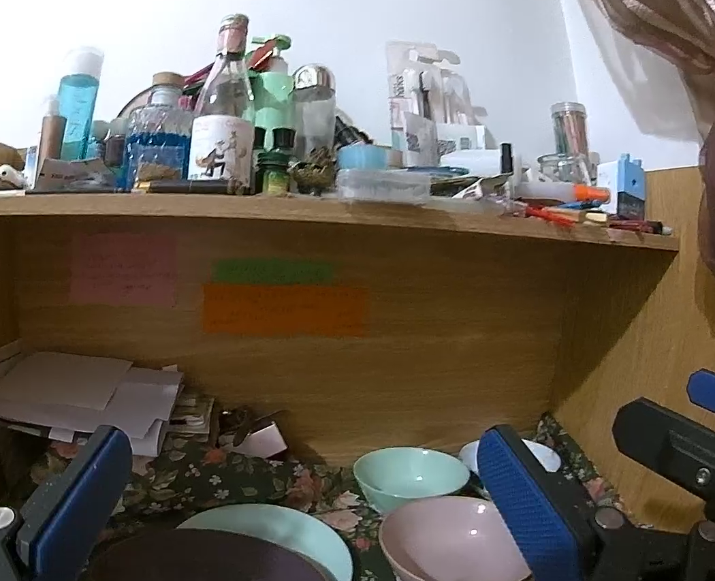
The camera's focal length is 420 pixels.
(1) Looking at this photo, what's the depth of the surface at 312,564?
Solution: 322 mm.
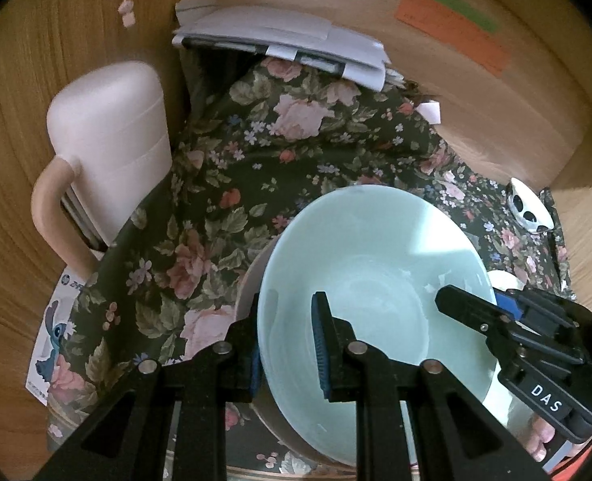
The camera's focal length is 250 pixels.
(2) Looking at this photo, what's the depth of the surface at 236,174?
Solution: 250 mm.
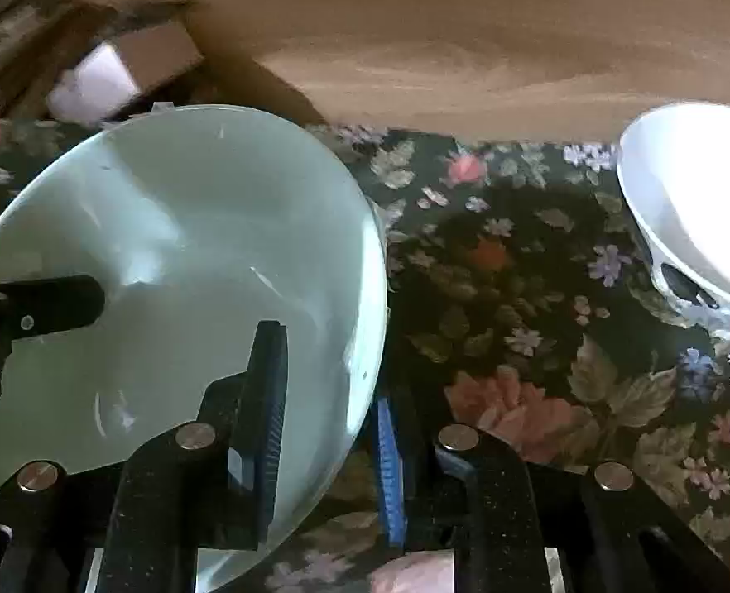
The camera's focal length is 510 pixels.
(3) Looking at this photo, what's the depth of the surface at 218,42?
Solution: 275 mm.
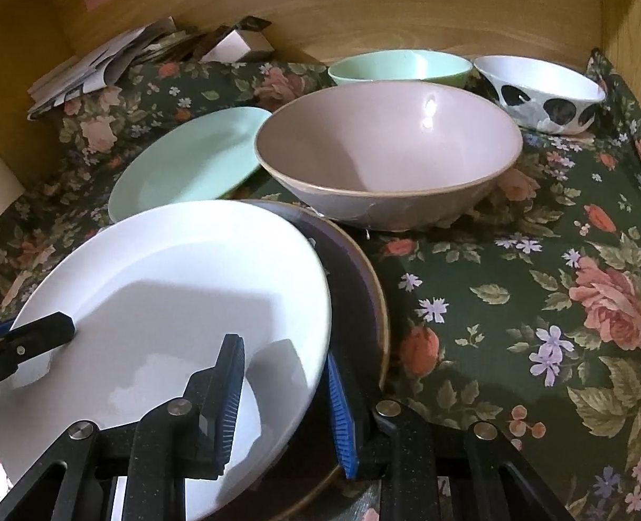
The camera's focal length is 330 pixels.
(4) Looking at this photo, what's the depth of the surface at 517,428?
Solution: 99 mm.
